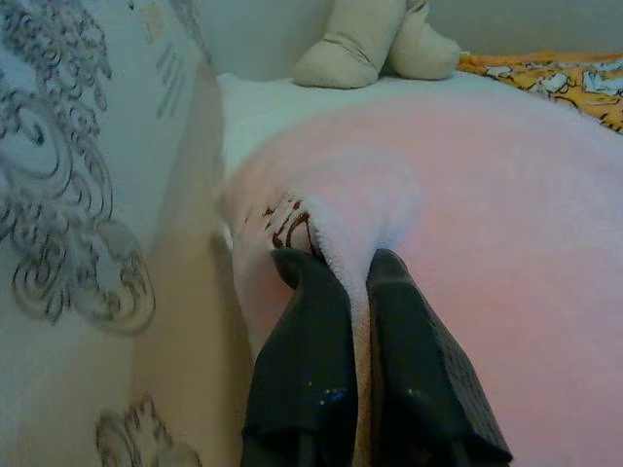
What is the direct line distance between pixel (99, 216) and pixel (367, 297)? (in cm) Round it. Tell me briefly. Just about 22 centimetres.
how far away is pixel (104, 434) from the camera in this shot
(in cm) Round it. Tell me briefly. Roughly 18 centimetres from the viewpoint.
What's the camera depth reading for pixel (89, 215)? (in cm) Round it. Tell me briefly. Looks like 23 centimetres.
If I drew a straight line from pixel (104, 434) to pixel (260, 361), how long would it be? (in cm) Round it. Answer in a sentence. My estimate is 16 centimetres.
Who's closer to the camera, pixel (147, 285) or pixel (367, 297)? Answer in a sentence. Pixel (367, 297) is in front.
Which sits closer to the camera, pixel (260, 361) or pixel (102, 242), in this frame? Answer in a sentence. Pixel (260, 361) sits closer.
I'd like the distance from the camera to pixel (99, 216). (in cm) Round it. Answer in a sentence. Pixel (99, 216) sits about 24 centimetres away.
